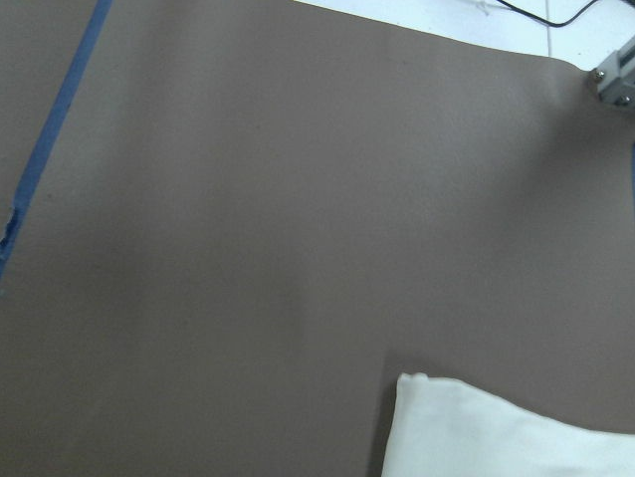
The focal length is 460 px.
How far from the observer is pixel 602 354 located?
0.286m

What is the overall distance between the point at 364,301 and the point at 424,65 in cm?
18.7

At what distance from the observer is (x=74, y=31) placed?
307mm

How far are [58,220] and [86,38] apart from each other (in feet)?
0.428

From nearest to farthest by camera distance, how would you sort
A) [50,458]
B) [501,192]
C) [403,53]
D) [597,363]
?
[50,458], [597,363], [501,192], [403,53]

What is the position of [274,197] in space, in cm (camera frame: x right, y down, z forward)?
(-2.7, -2.5, 28.8)

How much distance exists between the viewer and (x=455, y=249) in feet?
0.968

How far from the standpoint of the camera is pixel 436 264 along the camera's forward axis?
0.949 ft

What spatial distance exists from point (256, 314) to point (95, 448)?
0.102m

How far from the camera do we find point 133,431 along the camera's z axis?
0.232 meters

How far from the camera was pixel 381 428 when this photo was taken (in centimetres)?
25.1

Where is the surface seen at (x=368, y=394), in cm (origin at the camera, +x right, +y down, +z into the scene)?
(2.8, 8.6, 25.6)

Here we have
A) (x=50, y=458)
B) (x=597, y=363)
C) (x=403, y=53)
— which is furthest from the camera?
(x=403, y=53)

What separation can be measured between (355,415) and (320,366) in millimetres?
32

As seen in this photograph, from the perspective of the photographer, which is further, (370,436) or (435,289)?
(435,289)

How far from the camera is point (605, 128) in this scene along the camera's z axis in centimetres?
35.0

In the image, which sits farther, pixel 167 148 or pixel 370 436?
pixel 167 148

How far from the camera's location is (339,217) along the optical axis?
290mm

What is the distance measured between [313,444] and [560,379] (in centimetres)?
15.4

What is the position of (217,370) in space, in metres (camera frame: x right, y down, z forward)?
(-0.054, 0.071, 0.248)

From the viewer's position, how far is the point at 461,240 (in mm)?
298

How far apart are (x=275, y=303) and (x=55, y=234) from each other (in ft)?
0.423
